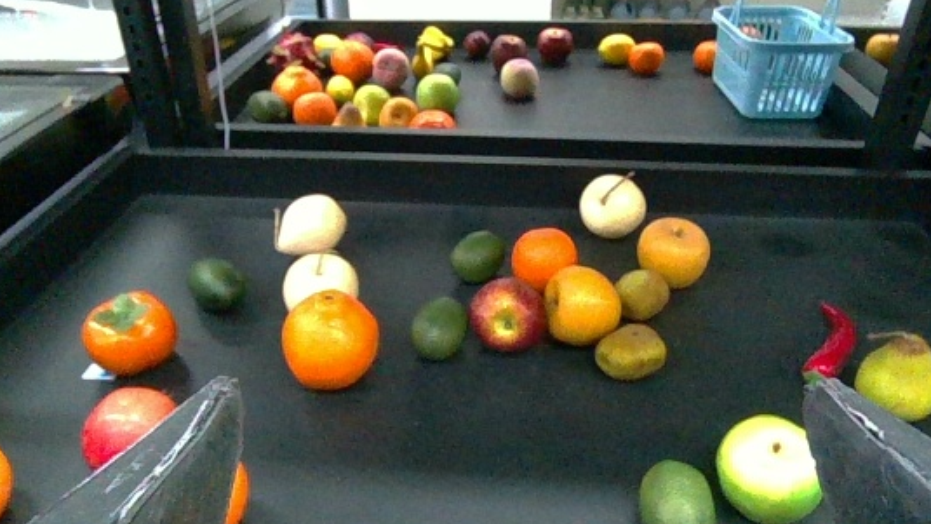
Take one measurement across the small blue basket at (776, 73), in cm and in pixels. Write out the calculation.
True span: about 25.1 cm
Opposite edges: (717, 46), (853, 46)
Span in pixels = 853 - 717 = 136 px
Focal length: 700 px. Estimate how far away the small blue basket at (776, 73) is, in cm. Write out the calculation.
Depth = focal length * true span / span in pixels = 700 * 25.1 / 136 = 129.2 cm
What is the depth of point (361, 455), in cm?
63.0
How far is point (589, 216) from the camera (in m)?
0.954
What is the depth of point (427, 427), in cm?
65.8
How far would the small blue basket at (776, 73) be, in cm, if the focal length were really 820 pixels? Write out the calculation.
Depth = focal length * true span / span in pixels = 820 * 25.1 / 136 = 151.3 cm
